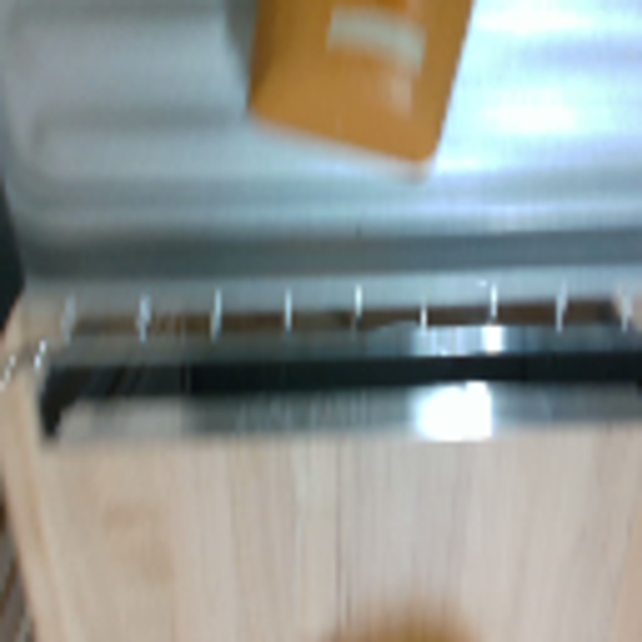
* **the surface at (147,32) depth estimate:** 164 mm
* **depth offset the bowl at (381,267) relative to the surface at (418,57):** can't see any bowl
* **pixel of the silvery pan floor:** (152,178)
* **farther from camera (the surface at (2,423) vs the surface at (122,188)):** the surface at (2,423)
